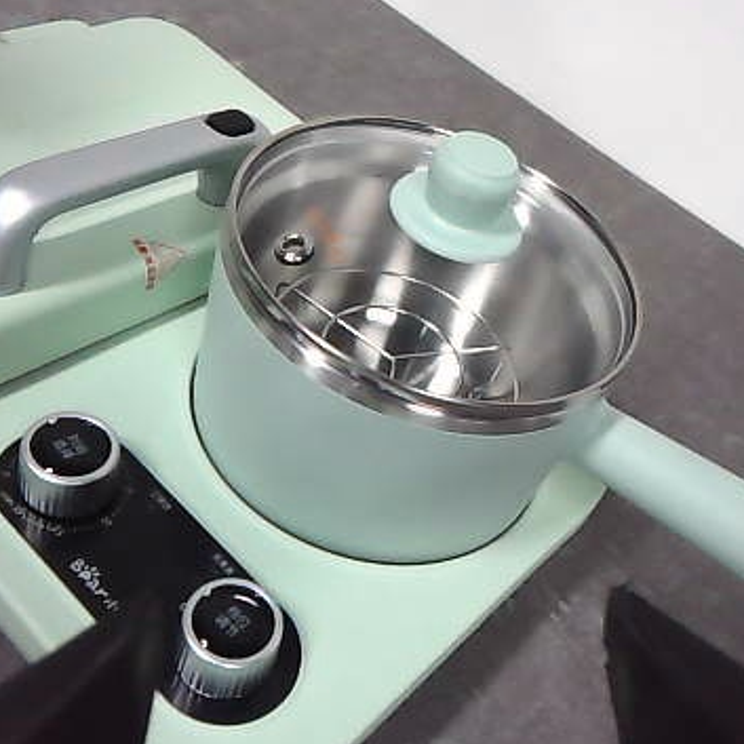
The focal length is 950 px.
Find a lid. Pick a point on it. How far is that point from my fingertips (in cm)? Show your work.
Where the fingertips would meet: pixel (389, 623), depth: about 12.3 cm
Lid: pixel (460, 315), depth: about 38.4 cm
Forward = object depth - fingertip depth = 38.4 - 12.3 = 26.1 cm
Right of the fingertips: about 3.1 cm
Down from the fingertips: about -6.2 cm
Total distance = sqrt(forward^2 + right^2 + down^2) = sqrt(26.1^2 + 3.1^2 + (-6.2)^2) = 27.0 cm
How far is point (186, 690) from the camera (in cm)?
29.9
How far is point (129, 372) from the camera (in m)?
0.382
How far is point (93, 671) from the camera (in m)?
0.098
